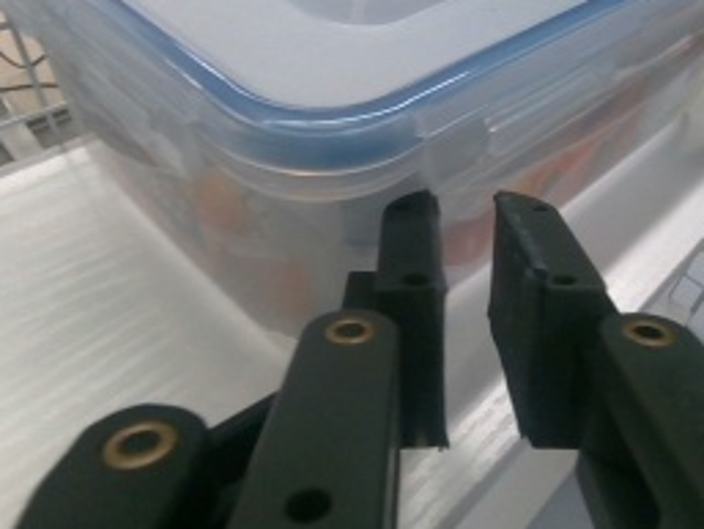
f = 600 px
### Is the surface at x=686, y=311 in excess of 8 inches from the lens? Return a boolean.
True

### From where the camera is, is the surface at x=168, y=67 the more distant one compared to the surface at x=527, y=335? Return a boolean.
True

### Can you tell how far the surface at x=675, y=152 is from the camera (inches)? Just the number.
7.5

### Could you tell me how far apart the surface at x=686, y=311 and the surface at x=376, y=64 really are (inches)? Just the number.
14.6

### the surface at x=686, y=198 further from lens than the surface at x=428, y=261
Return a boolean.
True

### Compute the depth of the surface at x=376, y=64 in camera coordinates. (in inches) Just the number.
3.8

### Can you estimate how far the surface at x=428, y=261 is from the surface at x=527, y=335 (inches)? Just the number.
0.7

